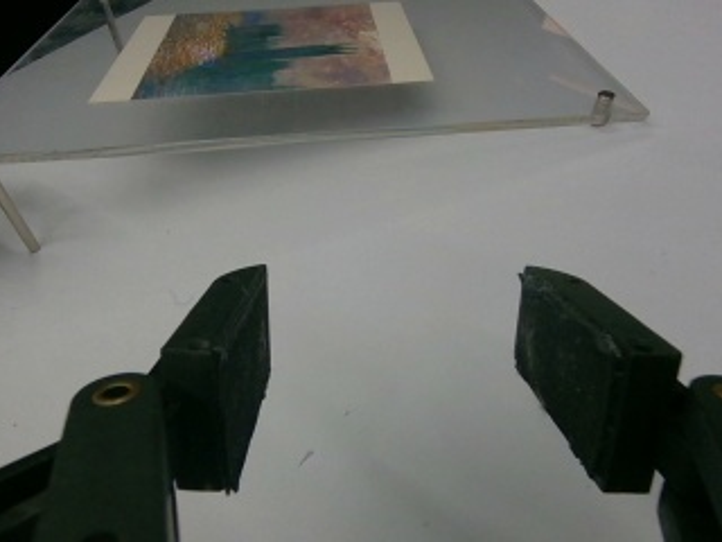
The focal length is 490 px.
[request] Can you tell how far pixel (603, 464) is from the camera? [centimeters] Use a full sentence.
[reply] From the viewpoint of this photo, pixel (603, 464) is 7.4 centimeters away.
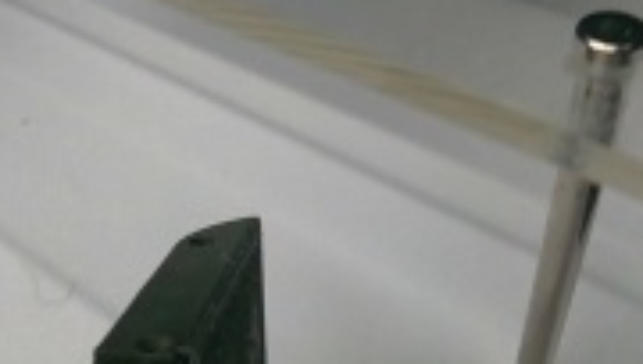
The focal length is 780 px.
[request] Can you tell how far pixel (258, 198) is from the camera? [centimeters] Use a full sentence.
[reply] From the viewpoint of this photo, pixel (258, 198) is 17.0 centimeters away.
